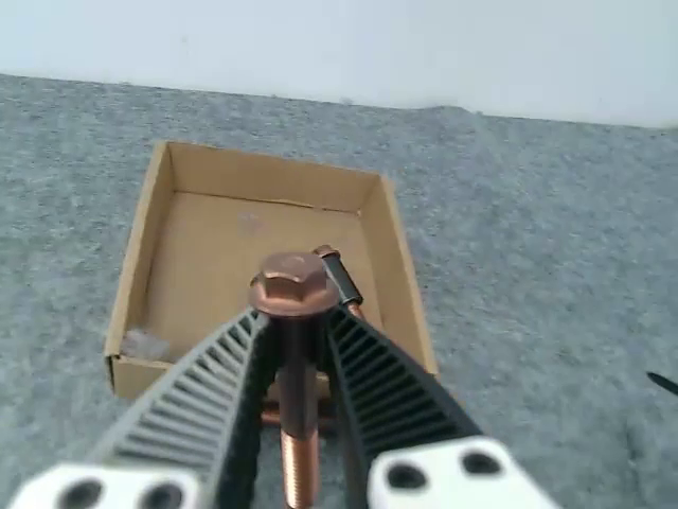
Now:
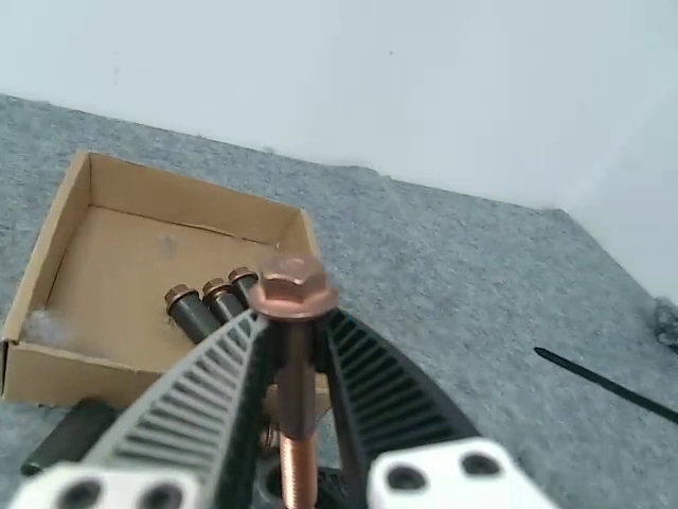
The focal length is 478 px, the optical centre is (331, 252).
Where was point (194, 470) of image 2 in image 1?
on the gripper
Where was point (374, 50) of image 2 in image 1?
out of view
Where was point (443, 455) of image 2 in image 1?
on the gripper
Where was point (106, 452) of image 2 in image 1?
on the gripper
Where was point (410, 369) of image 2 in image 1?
on the gripper
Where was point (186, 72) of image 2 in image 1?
[254, 31]
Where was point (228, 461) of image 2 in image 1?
on the gripper
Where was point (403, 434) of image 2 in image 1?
on the gripper
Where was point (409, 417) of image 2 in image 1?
on the gripper
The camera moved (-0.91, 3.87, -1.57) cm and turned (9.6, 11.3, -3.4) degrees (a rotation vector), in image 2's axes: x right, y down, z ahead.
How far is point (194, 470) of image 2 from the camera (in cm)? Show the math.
Same point in image 1: it moves with the camera, so can't triangulate
Depth by eye ≈ 7.6 cm
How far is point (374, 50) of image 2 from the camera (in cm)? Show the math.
Same point in image 1: out of view, so can't triangulate
Depth by eye ≈ 48.6 cm
